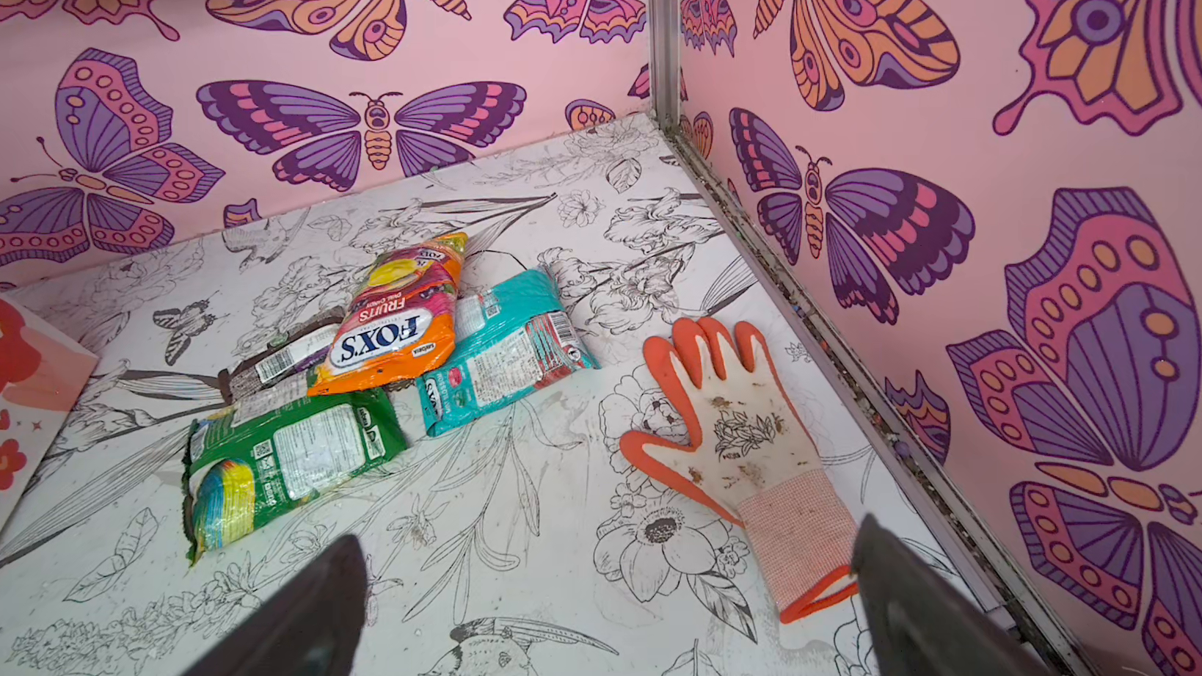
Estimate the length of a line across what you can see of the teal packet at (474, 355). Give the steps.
Actual size ≈ 13.9 cm
Edges: (419, 379), (567, 316)
Size in pixels = √((567 − 419)² + (379 − 316)²) = 161 px
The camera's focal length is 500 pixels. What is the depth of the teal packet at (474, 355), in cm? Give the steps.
Depth = focal length × actual size / size in pixels = 500 × 13.9 / 161 = 43.2 cm
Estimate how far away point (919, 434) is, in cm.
41.7
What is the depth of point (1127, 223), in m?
0.230
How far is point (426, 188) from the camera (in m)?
0.656
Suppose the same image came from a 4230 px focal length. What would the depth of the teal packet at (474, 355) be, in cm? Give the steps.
Depth = focal length × actual size / size in pixels = 4230 × 13.9 / 161 = 365.2 cm
